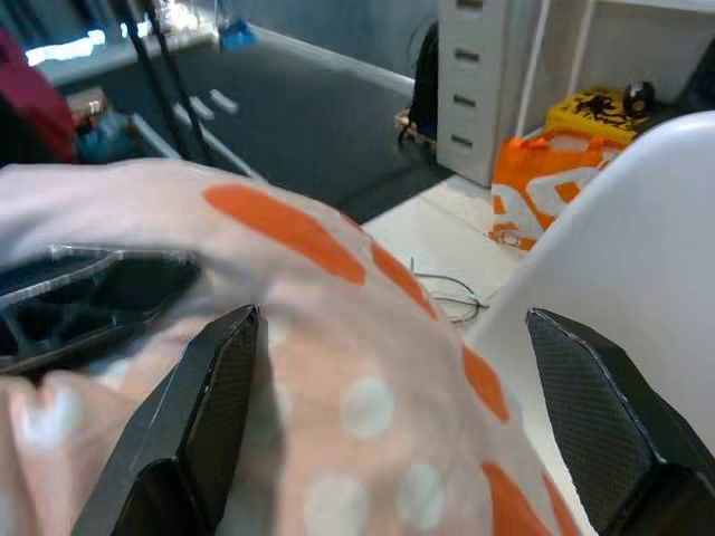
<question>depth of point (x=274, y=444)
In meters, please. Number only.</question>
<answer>0.094</answer>
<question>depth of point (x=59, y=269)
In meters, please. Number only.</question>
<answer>0.106</answer>
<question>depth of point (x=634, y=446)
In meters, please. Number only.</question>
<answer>0.070</answer>
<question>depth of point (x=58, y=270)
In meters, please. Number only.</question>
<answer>0.105</answer>
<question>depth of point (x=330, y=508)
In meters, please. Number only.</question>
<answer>0.092</answer>
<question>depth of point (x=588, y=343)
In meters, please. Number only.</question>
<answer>0.088</answer>
